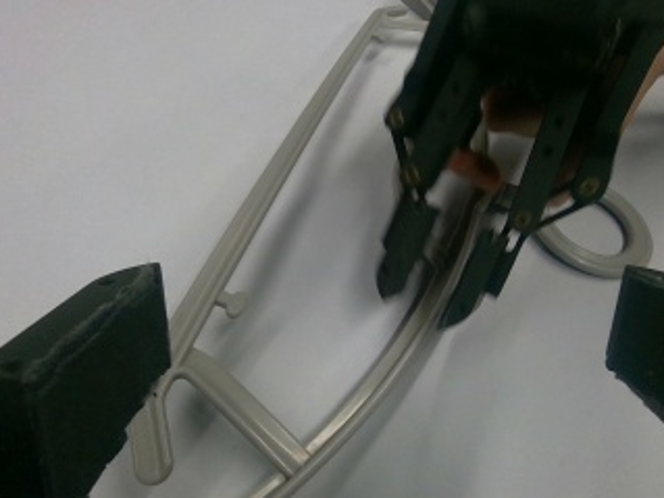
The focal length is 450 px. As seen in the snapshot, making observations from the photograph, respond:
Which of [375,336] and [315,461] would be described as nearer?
[315,461]

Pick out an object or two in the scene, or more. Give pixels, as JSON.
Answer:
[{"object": "hanger", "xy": [244, 221]}]

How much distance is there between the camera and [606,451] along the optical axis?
16.3 cm

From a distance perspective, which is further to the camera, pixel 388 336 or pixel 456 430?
pixel 388 336

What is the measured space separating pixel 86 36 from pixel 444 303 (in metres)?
0.301

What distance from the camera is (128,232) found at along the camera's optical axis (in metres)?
0.212

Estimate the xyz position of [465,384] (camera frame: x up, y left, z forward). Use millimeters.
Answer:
(-53, -53, 176)

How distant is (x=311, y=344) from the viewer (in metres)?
0.182

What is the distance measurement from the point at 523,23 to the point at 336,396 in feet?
0.478

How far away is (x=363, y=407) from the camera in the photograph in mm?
167

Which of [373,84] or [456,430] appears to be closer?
[456,430]

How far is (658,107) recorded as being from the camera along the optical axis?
0.314 meters

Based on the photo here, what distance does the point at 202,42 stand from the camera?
1.054ft

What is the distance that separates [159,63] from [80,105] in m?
0.060

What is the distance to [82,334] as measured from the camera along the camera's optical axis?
2.53 inches

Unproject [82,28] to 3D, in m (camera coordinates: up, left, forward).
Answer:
(0.155, 0.175, 0.322)

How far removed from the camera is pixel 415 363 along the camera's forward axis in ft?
0.590

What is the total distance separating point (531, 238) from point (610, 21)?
4.43 inches
